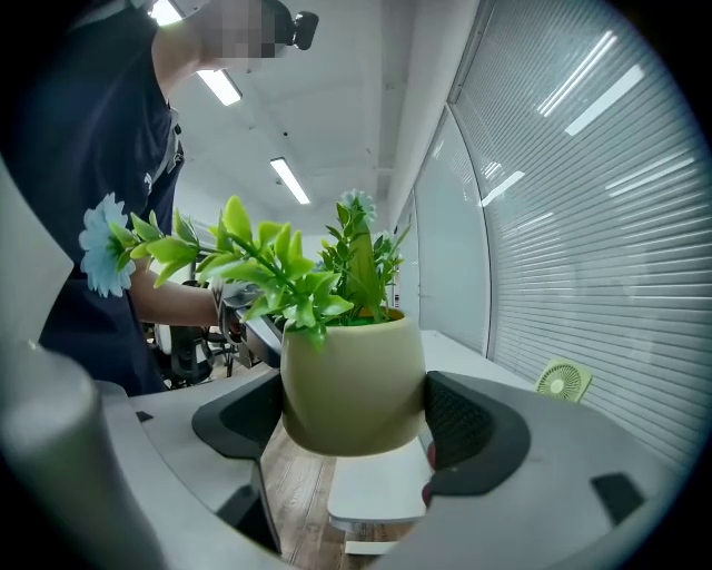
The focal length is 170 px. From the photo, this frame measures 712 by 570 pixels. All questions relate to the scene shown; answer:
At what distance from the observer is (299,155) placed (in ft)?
7.79

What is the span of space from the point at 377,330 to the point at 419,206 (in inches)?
75.53

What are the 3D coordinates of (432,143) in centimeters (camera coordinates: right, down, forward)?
(64.9, -120.7, 108.3)

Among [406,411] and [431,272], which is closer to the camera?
[406,411]

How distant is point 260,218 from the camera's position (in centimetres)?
368.0

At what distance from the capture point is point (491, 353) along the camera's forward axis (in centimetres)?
61.4

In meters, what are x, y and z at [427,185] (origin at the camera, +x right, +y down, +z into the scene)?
(0.677, -0.942, 1.353)

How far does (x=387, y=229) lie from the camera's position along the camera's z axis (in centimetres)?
391.7

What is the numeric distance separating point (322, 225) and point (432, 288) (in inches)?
135.78

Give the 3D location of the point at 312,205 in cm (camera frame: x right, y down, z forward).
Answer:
(-114.0, -215.5, 413.2)

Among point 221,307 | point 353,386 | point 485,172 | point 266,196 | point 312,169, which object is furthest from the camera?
point 266,196

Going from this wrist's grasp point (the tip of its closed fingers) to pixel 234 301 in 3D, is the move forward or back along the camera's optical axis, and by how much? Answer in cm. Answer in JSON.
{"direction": "forward", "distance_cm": 6.8}

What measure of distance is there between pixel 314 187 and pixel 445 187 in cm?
322.3

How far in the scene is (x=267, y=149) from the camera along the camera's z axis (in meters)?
2.09

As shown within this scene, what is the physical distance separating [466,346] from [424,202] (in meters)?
1.36

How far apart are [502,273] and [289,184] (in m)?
2.89

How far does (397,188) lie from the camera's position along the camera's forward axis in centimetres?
253.8

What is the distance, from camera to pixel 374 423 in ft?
0.23

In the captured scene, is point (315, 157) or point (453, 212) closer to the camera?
point (453, 212)

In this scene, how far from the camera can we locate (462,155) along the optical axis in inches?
28.58

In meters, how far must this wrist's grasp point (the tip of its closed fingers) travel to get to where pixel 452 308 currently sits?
1.14

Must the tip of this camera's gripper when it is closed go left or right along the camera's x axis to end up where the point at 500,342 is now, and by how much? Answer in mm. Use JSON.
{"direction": "right", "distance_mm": 639}

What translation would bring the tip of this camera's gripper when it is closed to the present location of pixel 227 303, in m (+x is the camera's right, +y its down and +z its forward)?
(-0.142, -0.033, 0.062)

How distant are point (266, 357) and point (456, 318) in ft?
3.65

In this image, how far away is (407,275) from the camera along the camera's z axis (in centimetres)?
238.6

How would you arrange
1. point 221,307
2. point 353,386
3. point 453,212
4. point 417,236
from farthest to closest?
point 417,236
point 453,212
point 221,307
point 353,386

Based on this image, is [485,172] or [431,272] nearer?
[485,172]
